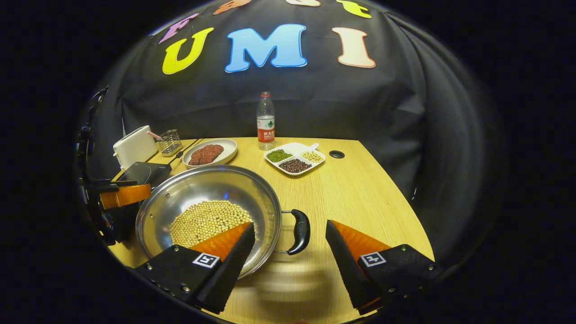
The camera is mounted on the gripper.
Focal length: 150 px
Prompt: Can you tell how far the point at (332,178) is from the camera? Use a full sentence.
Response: The range from the camera to the point at (332,178) is 35.9cm.

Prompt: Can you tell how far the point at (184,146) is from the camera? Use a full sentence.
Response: The range from the camera to the point at (184,146) is 54.7cm.

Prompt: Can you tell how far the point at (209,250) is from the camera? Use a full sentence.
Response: The range from the camera to the point at (209,250) is 8.0cm.

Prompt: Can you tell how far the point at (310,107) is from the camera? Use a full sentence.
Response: The range from the camera to the point at (310,107) is 53.1cm.

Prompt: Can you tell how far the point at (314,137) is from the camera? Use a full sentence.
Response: The range from the camera to the point at (314,137) is 60.2cm.

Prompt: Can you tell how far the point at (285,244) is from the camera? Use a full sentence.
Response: The range from the camera to the point at (285,244) is 20.3cm.

